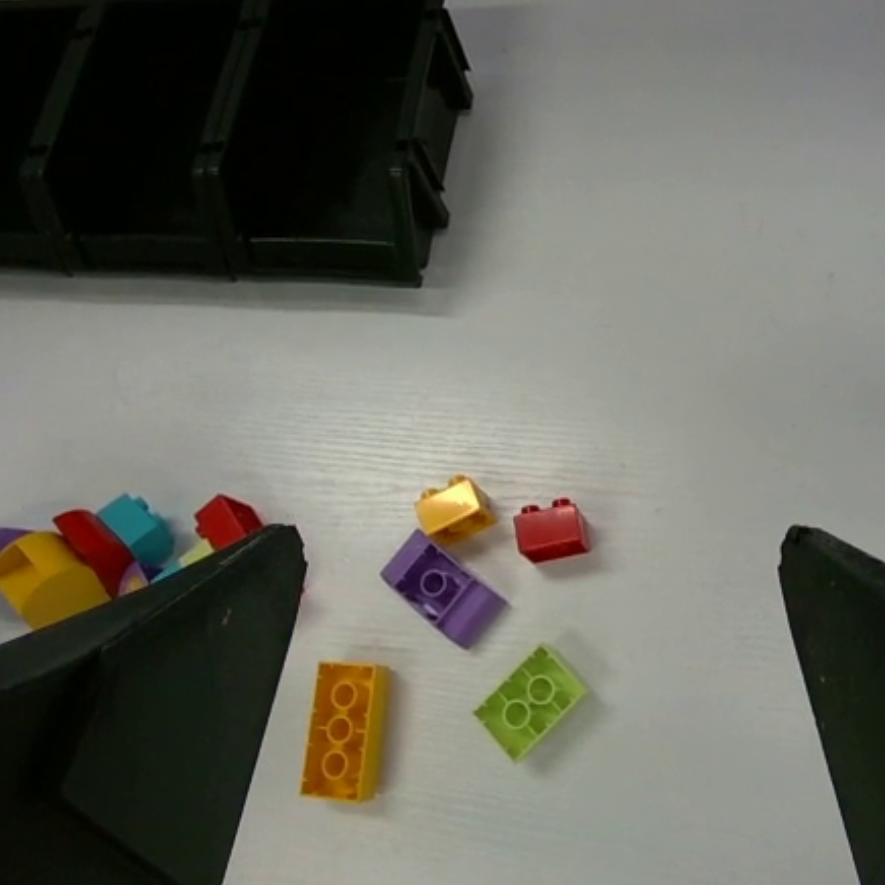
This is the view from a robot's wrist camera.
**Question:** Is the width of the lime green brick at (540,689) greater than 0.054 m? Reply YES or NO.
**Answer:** NO

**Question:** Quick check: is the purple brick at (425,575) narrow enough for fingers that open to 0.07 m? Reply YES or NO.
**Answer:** YES

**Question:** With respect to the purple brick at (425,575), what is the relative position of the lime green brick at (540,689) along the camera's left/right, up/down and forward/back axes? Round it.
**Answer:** right 0.06 m / down 0.05 m / back 0.02 m

